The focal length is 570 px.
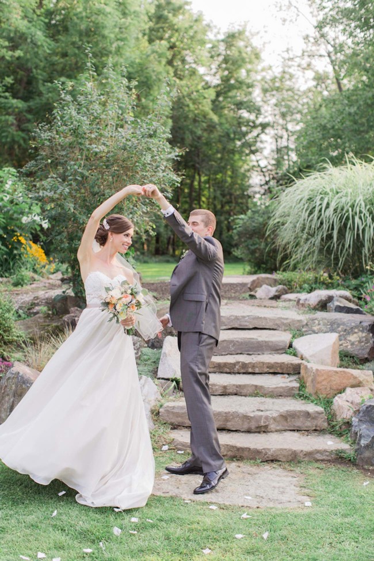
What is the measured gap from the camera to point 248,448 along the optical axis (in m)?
4.69

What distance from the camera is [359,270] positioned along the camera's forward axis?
880 cm

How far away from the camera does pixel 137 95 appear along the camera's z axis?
54.4 ft

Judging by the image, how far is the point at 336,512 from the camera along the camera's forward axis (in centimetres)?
362

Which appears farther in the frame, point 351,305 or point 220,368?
point 351,305

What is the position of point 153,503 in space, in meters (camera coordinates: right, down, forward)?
(-0.22, 1.47, 3.76)

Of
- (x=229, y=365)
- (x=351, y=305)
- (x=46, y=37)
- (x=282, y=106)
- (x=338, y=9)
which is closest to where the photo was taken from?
(x=229, y=365)

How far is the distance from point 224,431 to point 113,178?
3498 mm

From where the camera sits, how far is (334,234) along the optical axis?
820 centimetres

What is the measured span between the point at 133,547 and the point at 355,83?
48.3 feet

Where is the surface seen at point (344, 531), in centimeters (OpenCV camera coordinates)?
(93, 148, 337)

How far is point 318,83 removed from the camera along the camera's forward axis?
2630 cm

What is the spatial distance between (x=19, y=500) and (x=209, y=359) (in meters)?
1.61

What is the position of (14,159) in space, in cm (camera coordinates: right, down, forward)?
(-532, -375, 1764)

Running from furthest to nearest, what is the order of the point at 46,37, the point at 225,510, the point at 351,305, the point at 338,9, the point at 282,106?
the point at 282,106
the point at 46,37
the point at 338,9
the point at 351,305
the point at 225,510

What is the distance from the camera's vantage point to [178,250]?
1220 inches

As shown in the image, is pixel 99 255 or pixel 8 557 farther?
pixel 99 255

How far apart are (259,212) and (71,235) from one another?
7.51 meters

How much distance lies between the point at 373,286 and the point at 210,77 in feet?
80.5

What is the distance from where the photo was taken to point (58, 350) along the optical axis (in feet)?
13.5

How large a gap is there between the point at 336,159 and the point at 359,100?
187 cm

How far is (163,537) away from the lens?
10.7 feet
